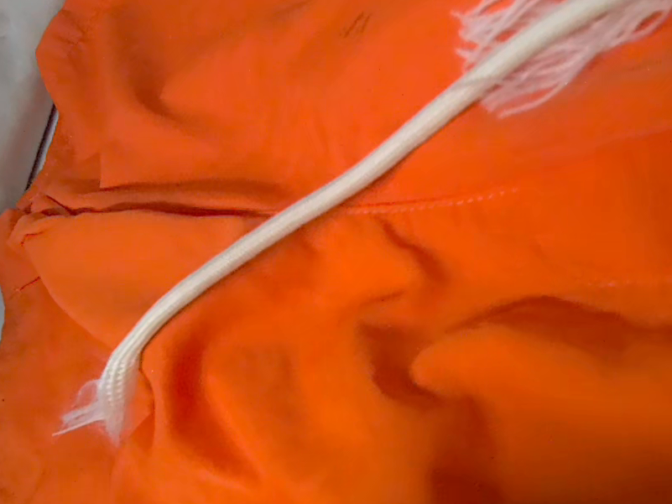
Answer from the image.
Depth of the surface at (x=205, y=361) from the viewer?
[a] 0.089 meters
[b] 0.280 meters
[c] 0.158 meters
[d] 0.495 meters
[c] 0.158 meters

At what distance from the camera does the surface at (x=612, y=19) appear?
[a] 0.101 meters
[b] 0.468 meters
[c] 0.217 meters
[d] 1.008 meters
[a] 0.101 meters

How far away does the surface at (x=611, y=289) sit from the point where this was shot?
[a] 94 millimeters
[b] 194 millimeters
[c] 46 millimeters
[a] 94 millimeters

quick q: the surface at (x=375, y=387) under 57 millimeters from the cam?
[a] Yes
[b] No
[b] No

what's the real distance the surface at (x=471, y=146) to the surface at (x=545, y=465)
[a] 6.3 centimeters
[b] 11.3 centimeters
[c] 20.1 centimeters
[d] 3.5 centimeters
[a] 6.3 centimeters

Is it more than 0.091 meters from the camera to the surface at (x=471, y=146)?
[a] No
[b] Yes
[b] Yes

